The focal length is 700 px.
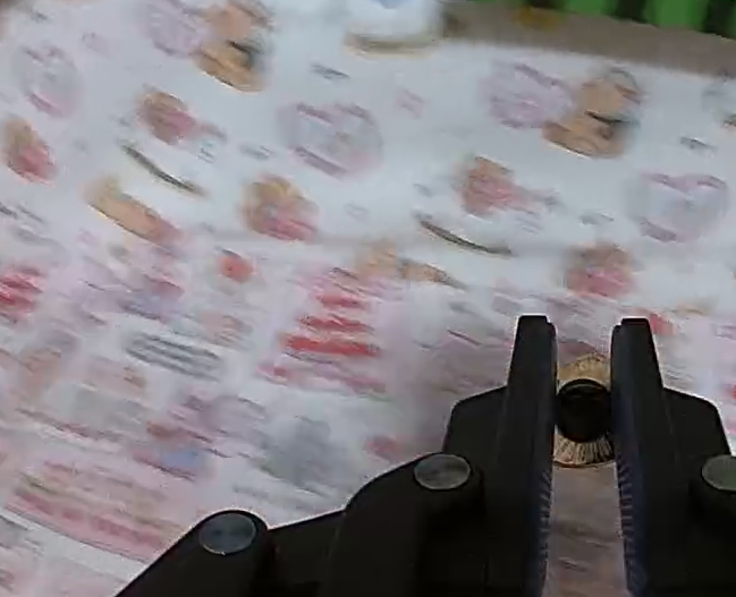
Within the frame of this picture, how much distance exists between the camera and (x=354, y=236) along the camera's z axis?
284 millimetres

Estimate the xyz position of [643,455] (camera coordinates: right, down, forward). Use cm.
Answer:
(3.2, 2.0, 8.0)

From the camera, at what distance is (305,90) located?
0.243 m

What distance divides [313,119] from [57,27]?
118 mm

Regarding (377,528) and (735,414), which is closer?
(377,528)

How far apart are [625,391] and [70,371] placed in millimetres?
236

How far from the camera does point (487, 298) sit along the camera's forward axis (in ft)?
0.922

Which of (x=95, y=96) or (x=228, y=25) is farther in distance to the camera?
(x=95, y=96)

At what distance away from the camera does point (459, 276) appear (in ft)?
0.937

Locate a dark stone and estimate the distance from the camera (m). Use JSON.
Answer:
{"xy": [581, 410], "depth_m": 0.118}

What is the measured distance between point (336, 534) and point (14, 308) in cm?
29.3

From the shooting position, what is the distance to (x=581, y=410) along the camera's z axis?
118mm

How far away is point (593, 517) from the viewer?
0.703ft

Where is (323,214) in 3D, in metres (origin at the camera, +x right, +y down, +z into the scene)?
(-0.018, -0.033, 0.280)

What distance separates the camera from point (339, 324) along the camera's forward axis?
279 mm

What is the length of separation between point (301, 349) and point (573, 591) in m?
0.135

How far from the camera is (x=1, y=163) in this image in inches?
12.14

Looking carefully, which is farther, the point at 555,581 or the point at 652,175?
the point at 652,175
